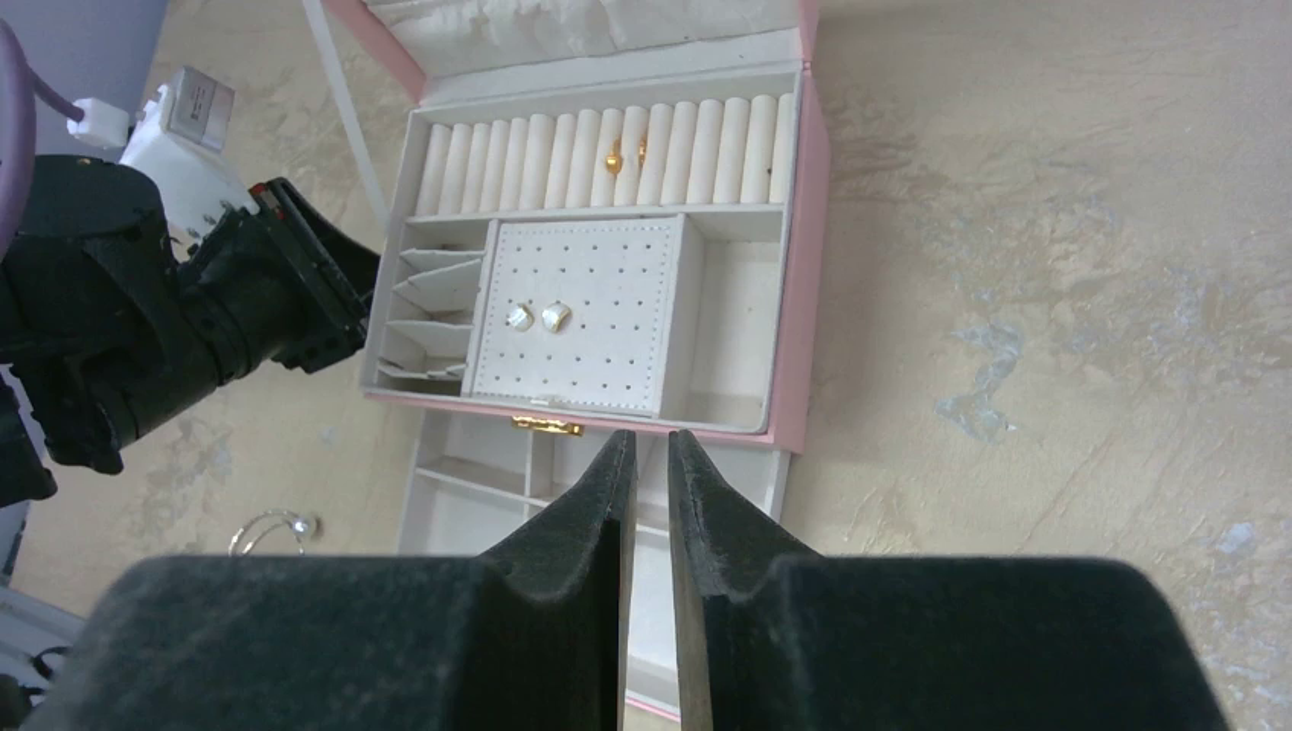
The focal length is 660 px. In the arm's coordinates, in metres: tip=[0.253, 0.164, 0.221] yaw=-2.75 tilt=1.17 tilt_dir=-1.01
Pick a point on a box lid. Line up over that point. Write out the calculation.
Box lid: pixel (428, 37)
Spot straight below the gripper: (810, 495)
Gap right in the picture ~ -0.165 m
Gap up in the picture ~ 0.235 m
Picture right, in the arm's axes = (cos(yaw), sin(yaw)) = (cos(-2.75), sin(-2.75)) = (-0.924, -0.382)
Picture up, in the arm's axes = (-sin(yaw), cos(yaw)) = (0.382, -0.924)
Move = gap right * picture right + gap up * picture up = -0.165 * (-0.924, -0.382) + 0.235 * (0.382, -0.924) = (0.242, -0.154) m
Goal = tip + move = (0.253, 0.164) + (0.242, -0.154) = (0.495, 0.010) m
Length of the move = sqrt(0.242**2 + (-0.154)**2) = 0.287 m
Lined up before moving (within 0.02 m)? 0.287 >= 0.02, so no
